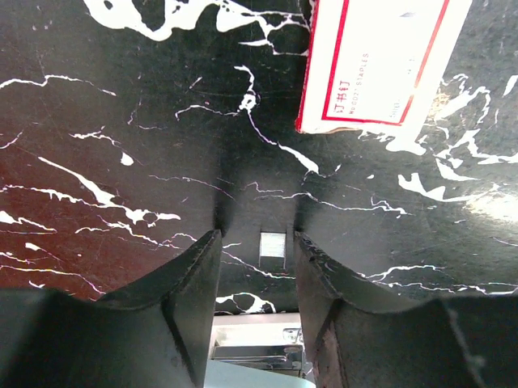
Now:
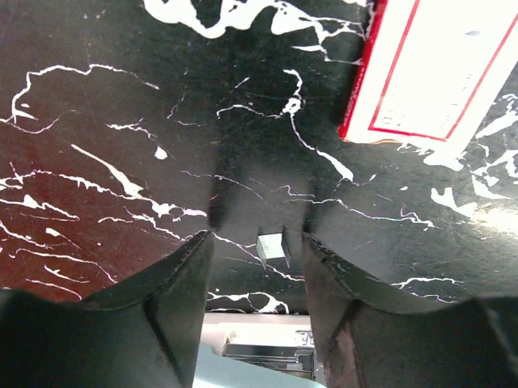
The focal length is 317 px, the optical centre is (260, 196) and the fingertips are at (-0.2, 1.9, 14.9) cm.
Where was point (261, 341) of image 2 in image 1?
[250, 342]
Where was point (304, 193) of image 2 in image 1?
[273, 189]
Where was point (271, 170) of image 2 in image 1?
[237, 168]
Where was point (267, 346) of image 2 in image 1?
[256, 346]
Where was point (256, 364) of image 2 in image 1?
[246, 366]
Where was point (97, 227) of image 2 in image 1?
[75, 238]
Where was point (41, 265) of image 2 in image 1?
[26, 281]
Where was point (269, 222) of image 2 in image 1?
[243, 221]
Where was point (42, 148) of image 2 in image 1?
[10, 162]
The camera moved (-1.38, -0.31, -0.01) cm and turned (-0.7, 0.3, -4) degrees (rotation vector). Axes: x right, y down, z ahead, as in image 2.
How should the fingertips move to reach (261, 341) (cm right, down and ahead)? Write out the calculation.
In image 1: (250, 342)
Lens distortion: small
Without the rotation = (250, 342) rotated by (0.7, -0.3, 4) degrees = (238, 336)
Parallax in x = 238 - 261 = -23 px
Pixels from centre = 238 - 260 = -22 px
Depth = (focal length * move right - pixels from centre * move ahead) / parallax = (317 * (-1.38) - (-22) * (-0.01)) / (-23) = (-437.46 - 0.22) / (-23) = -437.68 / (-23) = 19.0 cm
Right of the camera = (x - centre x) * depth / focal length = (261 - 260) * 19.0 / 317 = 0.1 cm
Down from the camera = (y - centre y) * depth / focal length = (341 - 196) * 19.0 / 317 = 8.7 cm
From the fingertips = (right, down, depth) - fingertips = (0.1, 8.7, 19.0) - (-0.2, 1.9, 14.9) = (0.3, 6.8, 4.1) cm
Between the fingers? no
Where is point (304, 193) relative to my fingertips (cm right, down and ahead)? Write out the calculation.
In image 1: (273, 189)
Lens distortion: small
Without the rotation = (273, 189) rotated by (0.7, -0.3, 4) degrees = (272, 186)
Parallax in x = 272 - 304 = -32 px
Pixels from centre = 272 - 260 = 12 px
Depth = (focal length * move right - pixels from centre * move ahead) / parallax = (317 * (-1.38) - 12 * (-0.01)) / (-32) = (-437.46 - (-0.12)) / (-32) = -437.34 / (-32) = 13.7 cm
Right of the camera = (x - centre x) * depth / focal length = (304 - 260) * 13.7 / 317 = 1.9 cm
Down from the camera = (y - centre y) * depth / focal length = (193 - 196) * 13.7 / 317 = -0.1 cm
From the fingertips = (right, down, depth) - fingertips = (1.9, -0.1, 13.7) - (-0.2, 1.9, 14.9) = (2.1, -2.0, -1.2) cm
Between the fingers? no
